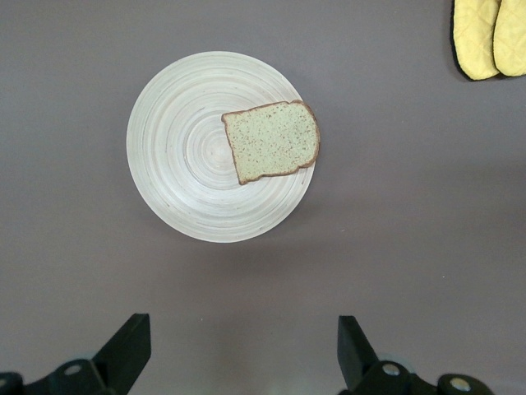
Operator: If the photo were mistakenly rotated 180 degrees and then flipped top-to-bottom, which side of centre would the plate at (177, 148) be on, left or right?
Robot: right
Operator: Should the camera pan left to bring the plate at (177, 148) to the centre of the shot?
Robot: yes
